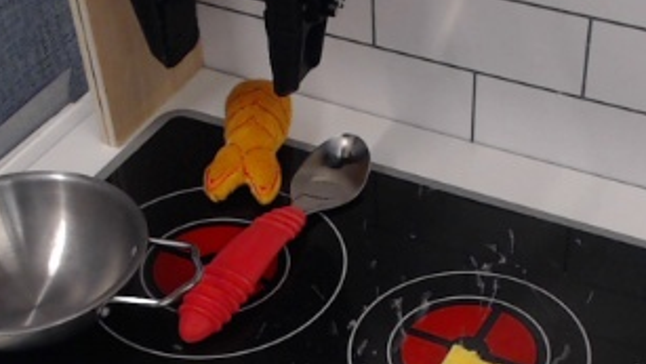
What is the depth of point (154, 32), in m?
0.530
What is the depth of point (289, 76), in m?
0.515
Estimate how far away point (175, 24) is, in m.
0.537
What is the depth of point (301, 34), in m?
0.498
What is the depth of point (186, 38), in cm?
54.8
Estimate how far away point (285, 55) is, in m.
0.508
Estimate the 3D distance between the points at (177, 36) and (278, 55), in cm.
5.8
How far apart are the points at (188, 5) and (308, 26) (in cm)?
7.0
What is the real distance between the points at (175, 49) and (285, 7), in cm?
7.3
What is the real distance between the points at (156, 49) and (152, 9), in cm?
2.1
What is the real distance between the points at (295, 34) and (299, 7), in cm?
1.2
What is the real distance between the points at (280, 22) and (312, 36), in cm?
3.2
